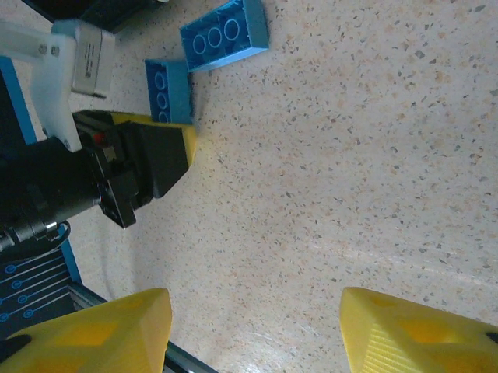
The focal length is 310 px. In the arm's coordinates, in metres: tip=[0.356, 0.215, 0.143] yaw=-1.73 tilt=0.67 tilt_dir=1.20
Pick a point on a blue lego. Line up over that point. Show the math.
Blue lego: at (230, 34)
Spot straight below the gripper: (381, 189)
Offset right in the image ≈ -0.102 m
Offset up in the image ≈ 0.096 m
Image right, in the arm's axes = (cos(yaw), sin(yaw)) = (cos(-1.73), sin(-1.73)) = (-0.159, -0.987)
Image up, in the arm's axes = (-sin(yaw), cos(yaw)) = (0.987, -0.159)
Move = offset right × image right + offset up × image up = -0.102 × (-0.159, -0.987) + 0.096 × (0.987, -0.159) = (0.111, 0.085) m
Target = tip + move = (0.356, 0.215) + (0.111, 0.085) = (0.467, 0.300) m
Length of the move = √(0.111² + 0.085²) = 0.140 m
Lined up before the move (within 0.02 m)? 0.140 ≥ 0.02, so no
